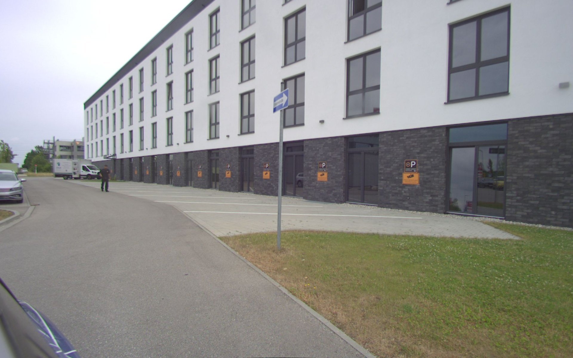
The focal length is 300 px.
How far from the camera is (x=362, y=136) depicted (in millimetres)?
12337

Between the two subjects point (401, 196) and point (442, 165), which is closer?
point (442, 165)

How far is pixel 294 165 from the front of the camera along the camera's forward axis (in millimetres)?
15348

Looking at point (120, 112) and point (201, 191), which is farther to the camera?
point (120, 112)

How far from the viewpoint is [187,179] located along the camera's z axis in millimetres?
25311

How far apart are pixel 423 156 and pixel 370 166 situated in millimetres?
2475

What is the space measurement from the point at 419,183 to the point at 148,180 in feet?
92.7

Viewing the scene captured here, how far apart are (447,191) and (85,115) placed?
2673 inches

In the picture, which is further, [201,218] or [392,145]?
[392,145]

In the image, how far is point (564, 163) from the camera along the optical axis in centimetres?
770

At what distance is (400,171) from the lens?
35.9 feet

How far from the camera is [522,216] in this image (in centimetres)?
835

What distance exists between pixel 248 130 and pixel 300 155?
16.3ft

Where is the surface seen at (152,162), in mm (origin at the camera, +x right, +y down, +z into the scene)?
(-13564, -1599, 31205)

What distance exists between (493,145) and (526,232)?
9.95ft

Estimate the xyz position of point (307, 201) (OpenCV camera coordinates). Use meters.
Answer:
(1.25, 1.10, 14.43)

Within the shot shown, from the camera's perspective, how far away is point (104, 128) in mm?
46954

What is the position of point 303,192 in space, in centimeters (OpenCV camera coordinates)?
(109, 72, 1530)

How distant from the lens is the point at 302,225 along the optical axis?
26.4 ft

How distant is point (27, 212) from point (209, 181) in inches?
462

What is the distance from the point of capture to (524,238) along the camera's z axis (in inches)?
251

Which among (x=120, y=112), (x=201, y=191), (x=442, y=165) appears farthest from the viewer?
(x=120, y=112)

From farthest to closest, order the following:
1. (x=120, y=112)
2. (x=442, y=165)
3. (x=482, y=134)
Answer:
(x=120, y=112) → (x=442, y=165) → (x=482, y=134)
